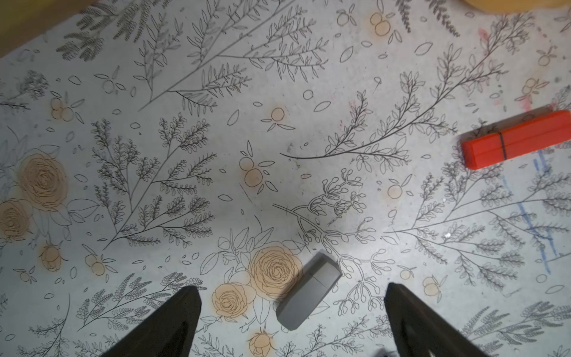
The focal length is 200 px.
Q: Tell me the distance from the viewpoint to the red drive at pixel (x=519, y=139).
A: 115 mm.
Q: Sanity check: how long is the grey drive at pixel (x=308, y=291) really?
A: 55 mm.
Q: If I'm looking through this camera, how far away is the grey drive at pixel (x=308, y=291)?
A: 135 mm.
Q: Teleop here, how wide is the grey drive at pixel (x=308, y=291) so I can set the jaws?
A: 20 mm.
